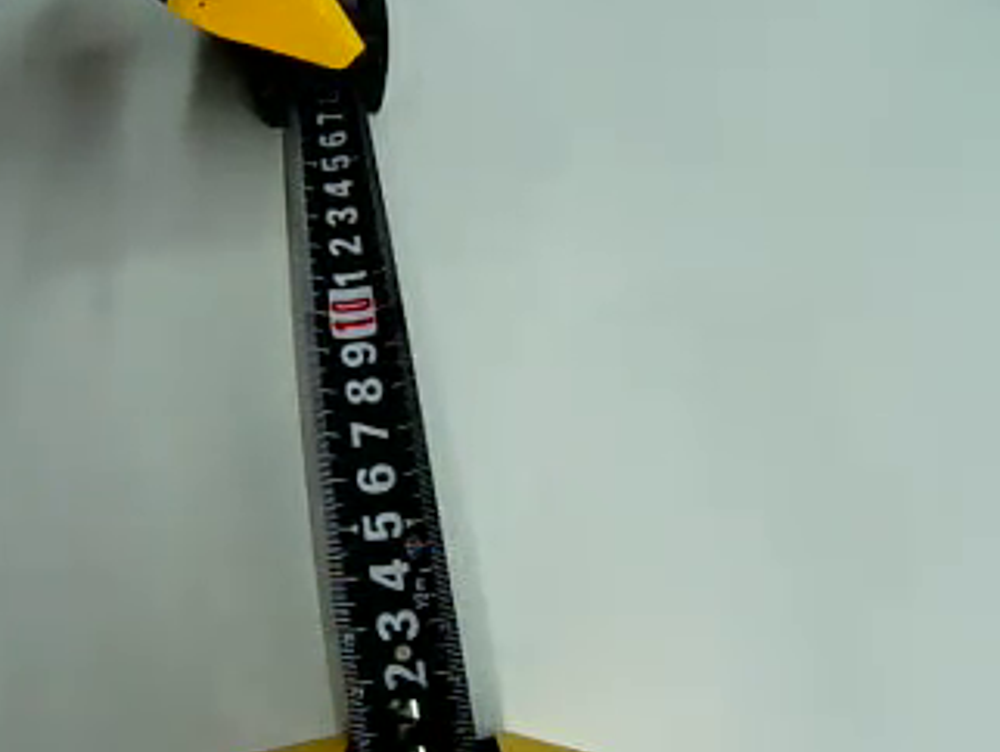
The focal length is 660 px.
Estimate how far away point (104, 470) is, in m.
0.15
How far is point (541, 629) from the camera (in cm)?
13.6
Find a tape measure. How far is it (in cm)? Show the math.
Location: (386, 570)
Opposite edges: (309, 453), (419, 435)
Size in pixels = √((419 − 309)² + (453 − 435)²) = 111 px
Physical size ≈ 2.2 cm
Distance from the camera = focal length × physical size / size in pixels = 660 × 2.2 / 111 = 13.1 cm
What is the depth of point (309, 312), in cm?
14.8
